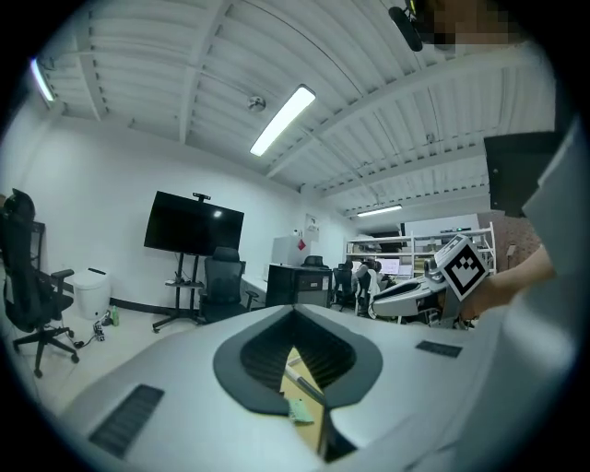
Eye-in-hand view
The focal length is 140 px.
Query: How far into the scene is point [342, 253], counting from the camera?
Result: 647.8 centimetres
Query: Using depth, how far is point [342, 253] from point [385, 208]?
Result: 280.4 centimetres
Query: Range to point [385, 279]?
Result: 370.8 centimetres
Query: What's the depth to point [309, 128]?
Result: 273.1 centimetres
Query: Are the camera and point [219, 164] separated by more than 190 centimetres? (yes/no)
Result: yes
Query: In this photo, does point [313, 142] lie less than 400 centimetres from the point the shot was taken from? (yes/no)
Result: yes
